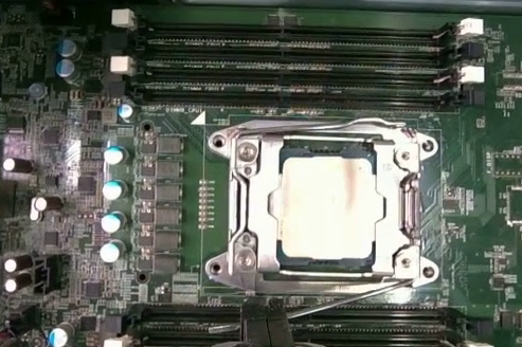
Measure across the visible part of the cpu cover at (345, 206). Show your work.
Actual size: about 8.4 cm
Edge pixels: (229, 206), (420, 206)
Apparent size = 420 - 229 = 191 px
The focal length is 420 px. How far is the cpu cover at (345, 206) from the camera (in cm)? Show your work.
Distance from the camera = focal length * actual size / apparent size = 420 * 8.4 / 191 = 18.5 cm
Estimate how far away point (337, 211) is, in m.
0.179
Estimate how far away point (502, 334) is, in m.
0.184
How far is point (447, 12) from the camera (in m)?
0.193
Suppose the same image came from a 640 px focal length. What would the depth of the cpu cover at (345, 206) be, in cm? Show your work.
Distance from the camera = focal length * actual size / apparent size = 640 * 8.4 / 191 = 28.1 cm
